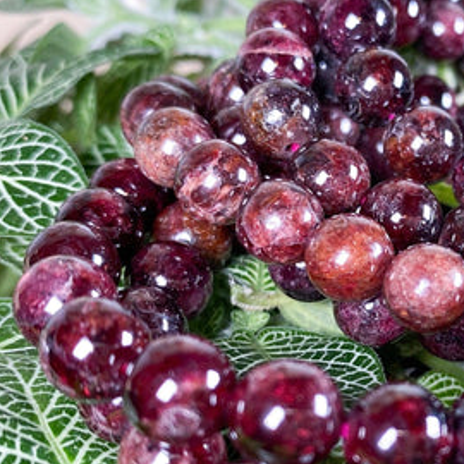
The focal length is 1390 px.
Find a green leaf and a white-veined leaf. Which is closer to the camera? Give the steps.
Green leaf: at (48, 78), depth: about 15.3 cm
White-veined leaf: at (310, 349), depth: about 12.5 cm
Depths: 12.5 < 15.3
Closer to the camera: white-veined leaf
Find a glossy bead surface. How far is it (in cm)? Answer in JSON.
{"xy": [286, 415], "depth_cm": 9.9}
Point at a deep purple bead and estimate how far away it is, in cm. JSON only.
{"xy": [91, 348], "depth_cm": 10.2}
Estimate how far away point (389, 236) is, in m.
0.116
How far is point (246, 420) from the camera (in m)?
0.100
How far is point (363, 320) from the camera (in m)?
0.120
